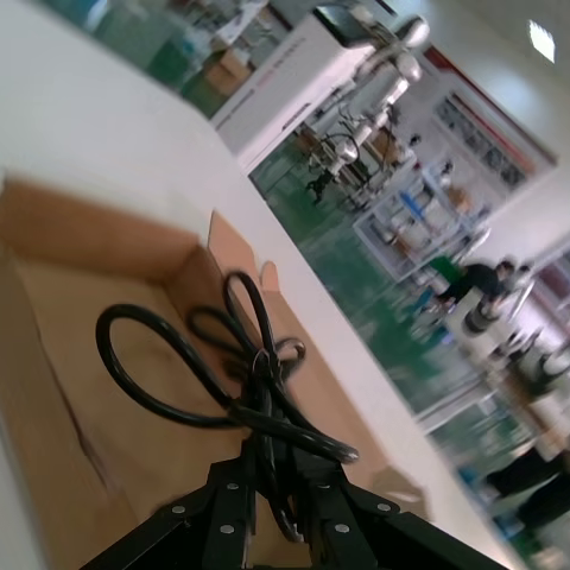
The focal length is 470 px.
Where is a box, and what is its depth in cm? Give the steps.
Location: (226, 71)
Opposite edges: (213, 85), (238, 58)
Apparent span = sqrt((238 - 213)^2 + (85 - 58)^2) = 37 px
True span: about 39.9 cm
Depth = focal length * true span / apparent span = 470 * 39.9 / 37 = 506.8 cm
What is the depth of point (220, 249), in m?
0.394
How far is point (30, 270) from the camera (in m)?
0.279
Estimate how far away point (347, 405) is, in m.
0.497
